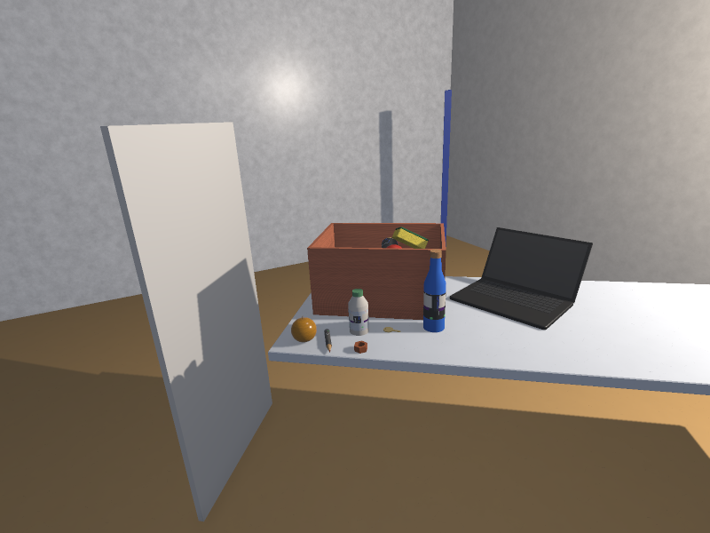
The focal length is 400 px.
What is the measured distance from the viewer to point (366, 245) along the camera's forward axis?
1.446 metres

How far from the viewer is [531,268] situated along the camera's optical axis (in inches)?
52.37

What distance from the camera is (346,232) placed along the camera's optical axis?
1442mm

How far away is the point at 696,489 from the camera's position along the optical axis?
4.546 feet

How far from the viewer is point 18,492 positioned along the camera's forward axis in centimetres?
149.4

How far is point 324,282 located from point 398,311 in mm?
240

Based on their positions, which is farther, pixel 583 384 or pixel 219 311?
pixel 219 311

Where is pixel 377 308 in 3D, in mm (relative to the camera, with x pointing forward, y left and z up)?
(1202, -68, -127)

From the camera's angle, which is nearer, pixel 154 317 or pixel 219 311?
pixel 154 317

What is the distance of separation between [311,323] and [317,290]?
0.160 m

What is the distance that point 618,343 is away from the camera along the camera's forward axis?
1025 mm

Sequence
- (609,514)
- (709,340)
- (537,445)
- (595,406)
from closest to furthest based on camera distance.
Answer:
(709,340)
(609,514)
(537,445)
(595,406)

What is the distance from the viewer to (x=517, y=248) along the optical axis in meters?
1.373

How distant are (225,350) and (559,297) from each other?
1158mm

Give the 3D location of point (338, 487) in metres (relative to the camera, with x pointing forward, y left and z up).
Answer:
(1.455, 0.060, -0.806)

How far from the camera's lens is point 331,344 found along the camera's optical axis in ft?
3.483

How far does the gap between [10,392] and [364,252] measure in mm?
2168
